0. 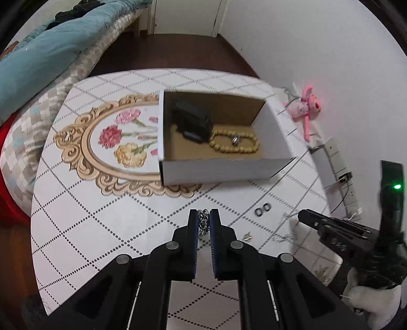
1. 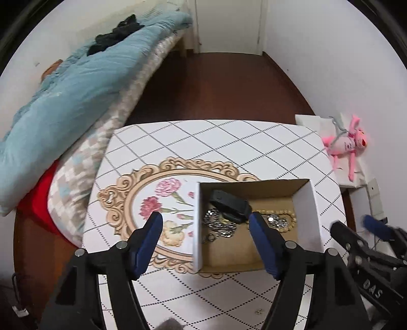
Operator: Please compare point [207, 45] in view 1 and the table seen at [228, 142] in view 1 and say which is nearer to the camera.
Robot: Looks like the table seen at [228, 142] in view 1.
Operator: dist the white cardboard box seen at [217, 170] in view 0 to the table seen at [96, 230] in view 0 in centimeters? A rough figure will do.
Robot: Best guess: 18 centimetres.
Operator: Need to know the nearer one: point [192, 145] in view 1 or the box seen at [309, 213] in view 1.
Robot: The box seen at [309, 213] in view 1.
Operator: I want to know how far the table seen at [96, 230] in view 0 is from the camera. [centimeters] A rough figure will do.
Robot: About 17 centimetres.
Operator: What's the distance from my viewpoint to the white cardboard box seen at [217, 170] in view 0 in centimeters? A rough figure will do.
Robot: 20 centimetres or so.
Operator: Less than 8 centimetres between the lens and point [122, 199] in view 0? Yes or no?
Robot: No
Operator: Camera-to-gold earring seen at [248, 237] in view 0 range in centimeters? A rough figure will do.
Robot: Close to 20 centimetres.
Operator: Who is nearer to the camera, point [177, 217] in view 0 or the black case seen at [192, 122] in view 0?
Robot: Point [177, 217] in view 0 is nearer.
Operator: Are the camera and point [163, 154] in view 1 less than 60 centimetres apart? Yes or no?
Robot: Yes
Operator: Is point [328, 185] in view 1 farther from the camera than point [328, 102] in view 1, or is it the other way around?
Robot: Point [328, 102] in view 1 is further away.
